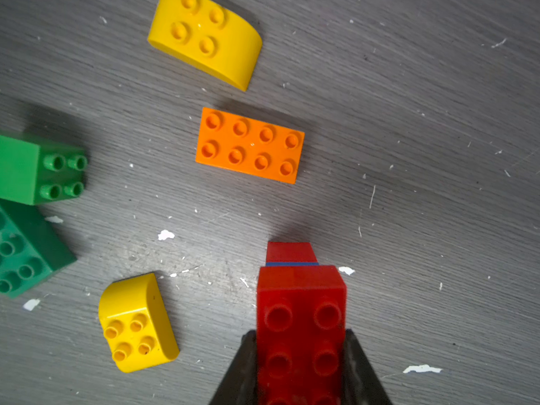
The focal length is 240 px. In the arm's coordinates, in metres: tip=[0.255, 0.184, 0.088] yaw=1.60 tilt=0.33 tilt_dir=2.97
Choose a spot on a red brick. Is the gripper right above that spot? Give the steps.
Red brick: pixel (300, 296)
Going straight down, the gripper lands at: (303, 341)
Offset right in the picture: about -0.002 m
Offset up in the picture: about 0.023 m
Picture right, in the arm's axes = (cos(yaw), sin(yaw)) = (cos(1.60), sin(1.60)) = (-0.029, 1.000)
Picture up, in the arm's axes = (-sin(yaw), cos(yaw)) = (-1.000, -0.029)
Move = offset right * picture right + offset up * picture up = -0.002 * (-0.029, 1.000) + 0.023 * (-1.000, -0.029) = (-0.023, -0.003) m
New position = tip + move = (0.255, 0.184) + (-0.023, -0.003) = (0.232, 0.181) m
Length of the move = sqrt((-0.023)^2 + (-0.003)^2) = 0.023 m
Lined up (within 0.02 m)? 0.023 >= 0.02, so no
